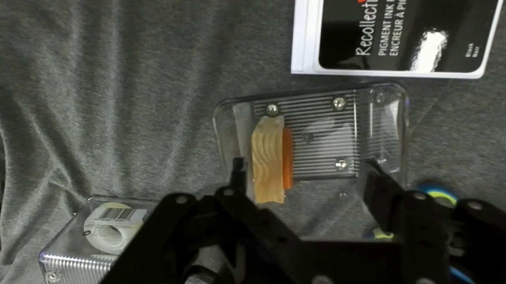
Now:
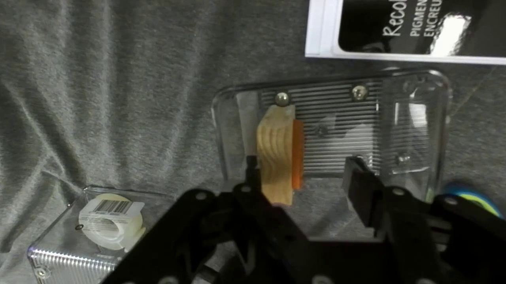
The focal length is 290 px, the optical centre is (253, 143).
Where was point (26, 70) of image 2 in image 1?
[37, 88]
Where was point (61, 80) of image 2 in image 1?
[70, 97]
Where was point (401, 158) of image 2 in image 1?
[378, 161]
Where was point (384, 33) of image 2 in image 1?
[357, 53]
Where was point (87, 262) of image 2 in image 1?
[96, 265]
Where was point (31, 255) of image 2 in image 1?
[42, 260]
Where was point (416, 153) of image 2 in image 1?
[390, 156]
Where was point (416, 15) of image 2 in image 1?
[382, 38]
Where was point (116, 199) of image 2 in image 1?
[119, 207]
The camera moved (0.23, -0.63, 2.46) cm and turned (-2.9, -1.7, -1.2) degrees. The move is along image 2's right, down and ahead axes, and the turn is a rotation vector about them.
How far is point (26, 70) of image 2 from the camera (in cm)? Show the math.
Same point in image 1: (37, 88)
Lens distortion: small
With the camera's turn undone = (37, 88) rotated by (2.9, 1.7, 1.2) degrees = (49, 70)
Parallax in x = 49 - 26 = 23 px
Pixels from centre = 49 - 253 = -204 px
Depth = (focal length * move right - pixels from centre * move ahead) / parallax = (290 * 0.23 - (-204) * 2.46) / 23 = (66.7 - (-501.84)) / 23 = 568.54 / 23 = 24.7 cm
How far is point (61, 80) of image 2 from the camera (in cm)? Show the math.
Same point in image 1: (70, 97)
Lens distortion: small
With the camera's turn undone = (70, 97) rotated by (2.9, 1.7, 1.2) degrees = (81, 79)
Parallax in x = 81 - 61 = 20 px
Pixels from centre = 81 - 253 = -172 px
Depth = (focal length * move right - pixels from centre * move ahead) / parallax = (290 * 0.23 - (-172) * 2.46) / 20 = (66.7 - (-423.12)) / 20 = 489.82 / 20 = 24.5 cm
